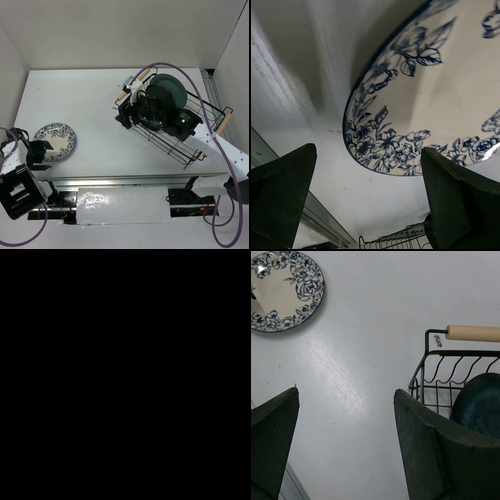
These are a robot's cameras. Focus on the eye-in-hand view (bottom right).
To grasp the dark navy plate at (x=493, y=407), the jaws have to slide right.
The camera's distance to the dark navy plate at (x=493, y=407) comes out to 340 millimetres.
